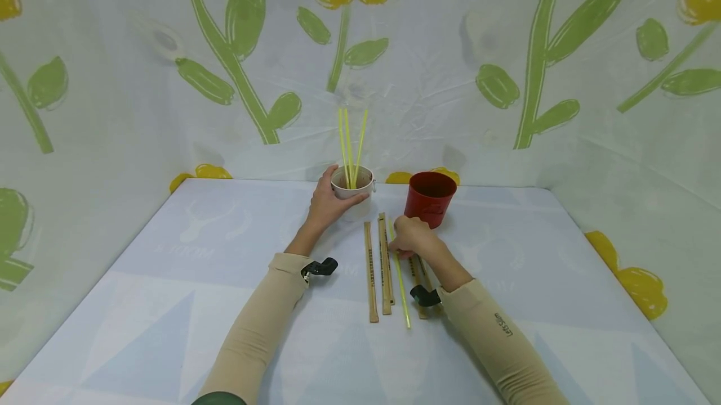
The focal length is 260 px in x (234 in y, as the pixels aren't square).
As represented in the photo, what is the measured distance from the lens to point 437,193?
1.750ft

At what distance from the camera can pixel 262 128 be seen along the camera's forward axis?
0.618 meters

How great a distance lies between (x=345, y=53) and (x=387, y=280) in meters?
0.498

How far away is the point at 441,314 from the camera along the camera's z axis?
1.504ft

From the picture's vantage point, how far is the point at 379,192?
28.69 inches

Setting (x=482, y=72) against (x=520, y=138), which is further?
(x=520, y=138)

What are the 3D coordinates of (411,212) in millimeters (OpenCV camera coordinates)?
(105, 27, 570)

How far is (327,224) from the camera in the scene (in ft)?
1.627

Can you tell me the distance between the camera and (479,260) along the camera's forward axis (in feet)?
1.793

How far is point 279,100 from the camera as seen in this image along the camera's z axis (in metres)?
0.579

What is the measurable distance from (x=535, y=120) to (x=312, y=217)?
555mm

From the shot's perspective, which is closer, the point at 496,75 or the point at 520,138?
the point at 496,75

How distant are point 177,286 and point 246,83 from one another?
1.510ft

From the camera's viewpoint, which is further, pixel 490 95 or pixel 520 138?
pixel 520 138

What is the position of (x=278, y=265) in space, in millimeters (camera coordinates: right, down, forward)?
(-138, 115, 430)

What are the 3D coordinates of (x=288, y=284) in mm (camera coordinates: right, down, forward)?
(-119, 148, 423)

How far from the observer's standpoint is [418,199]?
54.1 centimetres

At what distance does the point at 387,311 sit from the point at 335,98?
1.607 feet

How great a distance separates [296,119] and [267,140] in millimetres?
97

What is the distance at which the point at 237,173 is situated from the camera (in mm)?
714

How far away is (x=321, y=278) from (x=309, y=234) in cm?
10.4
